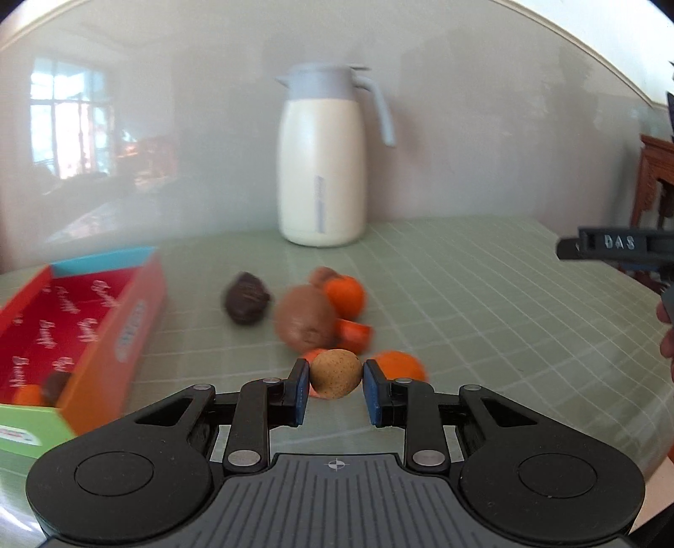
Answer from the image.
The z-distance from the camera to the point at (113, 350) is 7.0 inches.
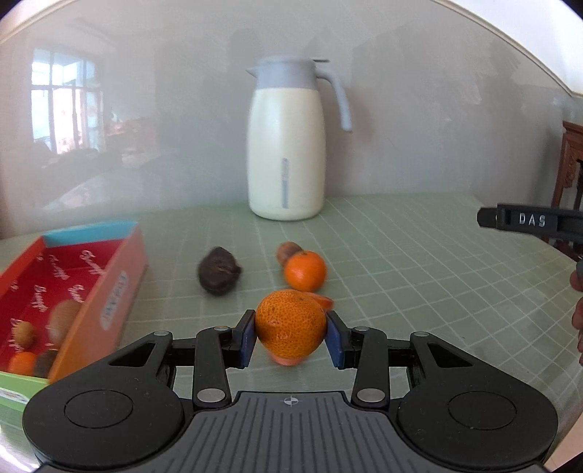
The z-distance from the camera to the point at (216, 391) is 2.5 inches.
